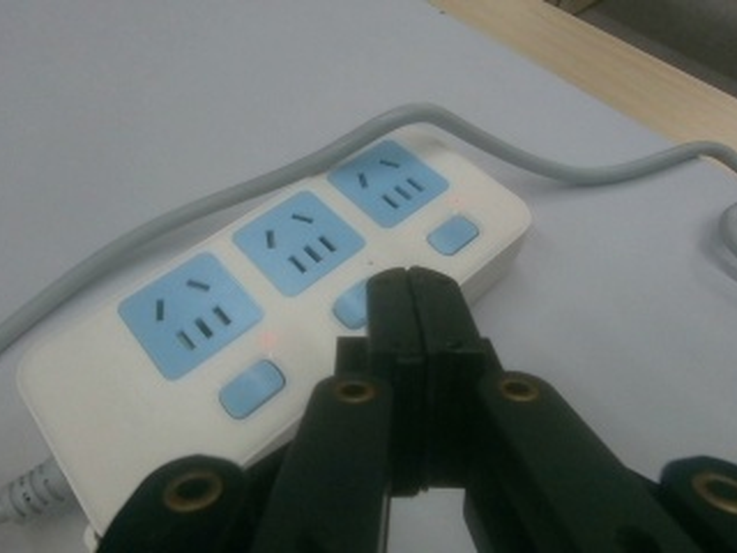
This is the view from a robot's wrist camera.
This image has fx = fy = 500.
[request] Check whether the distance from the camera to the power strip located at (307, 245) exceeds 20 cm.
[reply] no
[request] how far apart point (454, 180) and the power strip located at (307, 245)
Give it in cm. Number only.
[reply] 6.2
[request] Camera distance of point (722, 231)? Give it in cm. Number only.
[reply] 20.8
[request] Tell me the distance from the viewpoint to point (694, 273). Give it in cm. Number only.
[reply] 20.4
